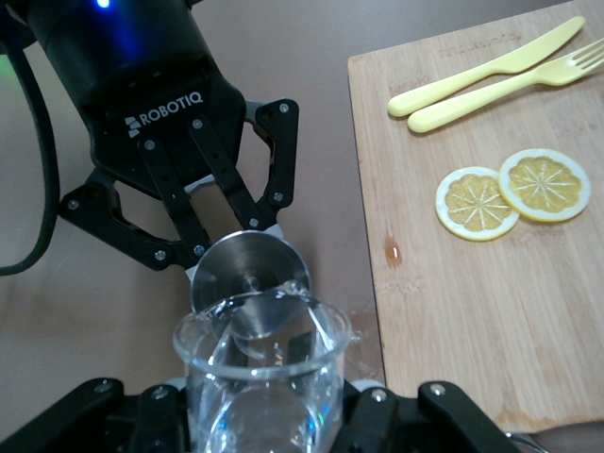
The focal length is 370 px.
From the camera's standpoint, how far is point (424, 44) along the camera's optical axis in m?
0.343

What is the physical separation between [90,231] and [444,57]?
31.9 cm

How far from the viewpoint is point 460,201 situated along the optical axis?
268 mm

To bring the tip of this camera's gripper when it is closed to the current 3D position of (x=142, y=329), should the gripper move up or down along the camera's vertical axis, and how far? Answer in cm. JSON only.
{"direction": "down", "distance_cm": 3.0}

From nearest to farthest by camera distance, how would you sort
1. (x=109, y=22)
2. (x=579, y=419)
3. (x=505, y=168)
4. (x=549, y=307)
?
1. (x=109, y=22)
2. (x=579, y=419)
3. (x=549, y=307)
4. (x=505, y=168)

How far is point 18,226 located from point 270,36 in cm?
37.4

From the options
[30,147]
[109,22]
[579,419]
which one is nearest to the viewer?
[109,22]

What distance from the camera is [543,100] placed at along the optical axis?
0.940ft

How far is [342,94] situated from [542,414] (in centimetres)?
30.7

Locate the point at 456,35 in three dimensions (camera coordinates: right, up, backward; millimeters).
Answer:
(141, 180, -338)

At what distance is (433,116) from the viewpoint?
0.298 metres

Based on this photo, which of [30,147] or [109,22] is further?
[30,147]

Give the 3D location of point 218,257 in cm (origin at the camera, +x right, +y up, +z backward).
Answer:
(-4.0, -1.4, -17.1)

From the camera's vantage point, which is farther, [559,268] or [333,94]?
[333,94]

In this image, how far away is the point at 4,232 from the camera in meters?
0.425

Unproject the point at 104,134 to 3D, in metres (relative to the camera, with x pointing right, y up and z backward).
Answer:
(-0.095, 0.044, -0.171)

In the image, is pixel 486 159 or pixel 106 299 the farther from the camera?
pixel 106 299

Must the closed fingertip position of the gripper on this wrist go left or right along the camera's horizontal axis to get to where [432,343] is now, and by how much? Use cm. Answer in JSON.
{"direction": "right", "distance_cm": 9.4}

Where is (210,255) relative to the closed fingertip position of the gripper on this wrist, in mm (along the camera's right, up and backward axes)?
(-32, 47, -1)

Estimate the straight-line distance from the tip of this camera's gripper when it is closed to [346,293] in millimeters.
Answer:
129

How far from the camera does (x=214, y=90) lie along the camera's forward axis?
178mm

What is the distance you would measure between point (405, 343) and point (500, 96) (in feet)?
0.687

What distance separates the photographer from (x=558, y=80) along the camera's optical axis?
284mm

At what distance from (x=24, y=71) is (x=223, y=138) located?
93mm

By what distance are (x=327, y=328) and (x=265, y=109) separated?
0.117 m

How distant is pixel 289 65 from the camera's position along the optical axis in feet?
1.340

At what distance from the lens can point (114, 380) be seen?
106mm
